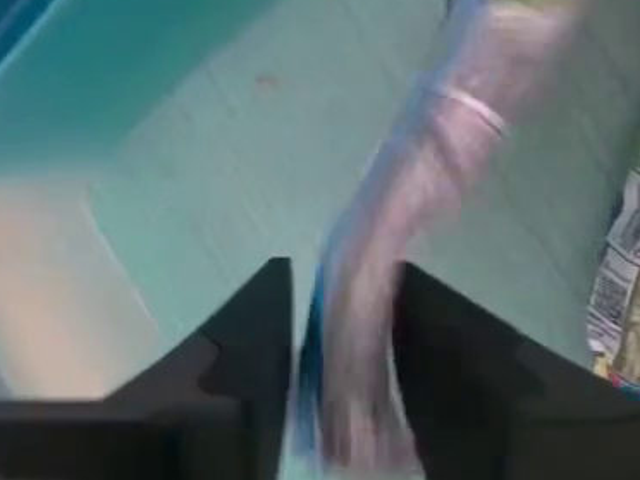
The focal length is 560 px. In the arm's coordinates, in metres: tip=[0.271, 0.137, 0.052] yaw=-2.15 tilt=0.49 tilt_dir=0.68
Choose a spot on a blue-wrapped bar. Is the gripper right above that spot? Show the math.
Blue-wrapped bar: pixel (434, 188)
Where the gripper would land: (347, 278)
Offset right in the picture ≈ 0.018 m
Offset up in the picture ≈ 0.021 m
Picture right, in the arm's axes = (cos(yaw), sin(yaw)) = (cos(-2.15), sin(-2.15)) = (-0.547, -0.837)
Picture up, in the arm's axes = (-sin(yaw), cos(yaw)) = (0.837, -0.547)
Move = offset right × picture right + offset up × picture up = 0.018 × (-0.547, -0.837) + 0.021 × (0.837, -0.547) = (0.008, -0.027) m
Target = tip + move = (0.271, 0.137) + (0.008, -0.027) = (0.279, 0.110) m
Distance to move = √(0.008² + (-0.027)²) = 0.028 m
Lined up (within 0.02 m)? 0.028 ≥ 0.02, so no
